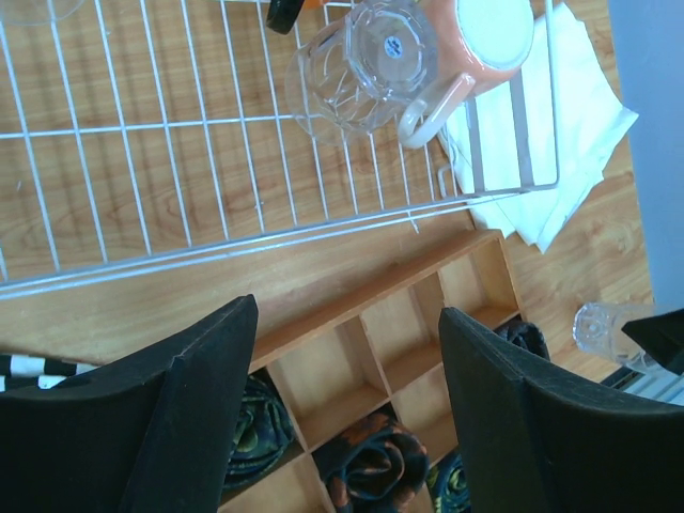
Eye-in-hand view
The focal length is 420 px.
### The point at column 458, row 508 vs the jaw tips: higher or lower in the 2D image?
In the 2D image, the point at column 458, row 508 appears lower than the jaw tips.

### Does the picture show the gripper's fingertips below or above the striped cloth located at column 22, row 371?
In the picture, the gripper's fingertips are above the striped cloth located at column 22, row 371.

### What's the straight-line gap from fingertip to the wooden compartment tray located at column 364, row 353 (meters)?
0.229 m.

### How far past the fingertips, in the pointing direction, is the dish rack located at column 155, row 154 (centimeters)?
Close to 18.1 cm.

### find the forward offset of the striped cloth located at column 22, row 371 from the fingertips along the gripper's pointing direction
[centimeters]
3.4 cm forward.

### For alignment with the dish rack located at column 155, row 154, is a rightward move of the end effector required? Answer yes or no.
no

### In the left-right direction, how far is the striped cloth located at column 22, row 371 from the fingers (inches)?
8.6 in left.

